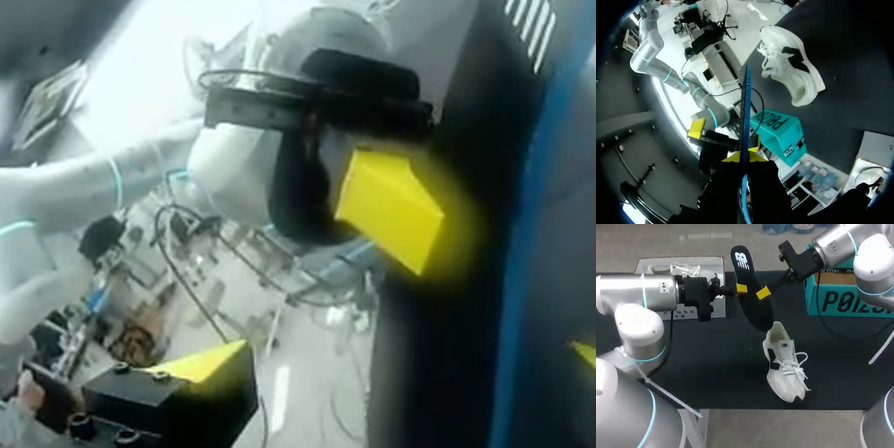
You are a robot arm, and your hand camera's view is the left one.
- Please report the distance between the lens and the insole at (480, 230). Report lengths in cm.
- approximately 9.1 cm
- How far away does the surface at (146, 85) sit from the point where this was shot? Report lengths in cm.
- approximately 464.4 cm
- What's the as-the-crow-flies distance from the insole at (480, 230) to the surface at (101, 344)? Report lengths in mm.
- approximately 4361 mm
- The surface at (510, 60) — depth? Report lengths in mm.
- approximately 86 mm
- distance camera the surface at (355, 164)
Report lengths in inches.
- approximately 5.3 in
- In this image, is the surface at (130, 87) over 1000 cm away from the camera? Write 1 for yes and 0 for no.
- 0
